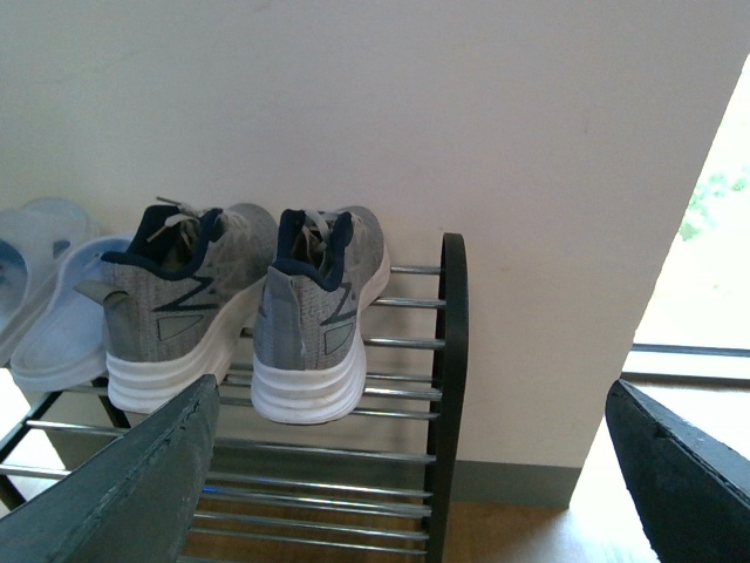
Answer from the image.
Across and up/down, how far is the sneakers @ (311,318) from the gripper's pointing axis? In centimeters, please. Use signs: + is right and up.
-5, -10
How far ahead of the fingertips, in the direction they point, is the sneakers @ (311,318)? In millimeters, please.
179
